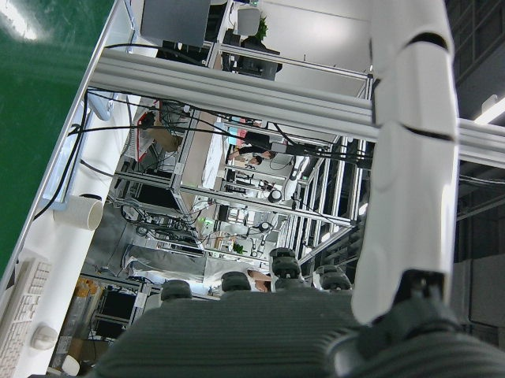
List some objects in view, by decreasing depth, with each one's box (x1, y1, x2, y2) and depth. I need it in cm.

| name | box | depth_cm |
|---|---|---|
| grey monitor | [140, 0, 211, 46] | 121.5 |
| white computer mouse | [31, 325, 58, 350] | 97.9 |
| white paper roll | [53, 196, 103, 231] | 93.0 |
| white keyboard | [0, 259, 51, 378] | 82.9 |

